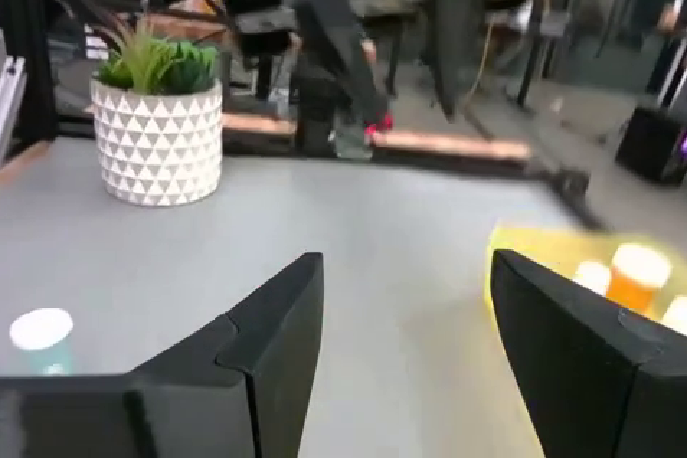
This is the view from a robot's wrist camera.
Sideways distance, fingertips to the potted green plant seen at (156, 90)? 22.9 cm to the left
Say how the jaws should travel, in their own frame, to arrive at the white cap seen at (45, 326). 19.6 cm to the left, 10.6 cm down, 12.4 cm forward
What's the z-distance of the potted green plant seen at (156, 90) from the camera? About 47.0 cm
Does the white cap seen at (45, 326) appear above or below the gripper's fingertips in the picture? Below
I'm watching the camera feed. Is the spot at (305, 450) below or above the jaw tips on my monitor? Below
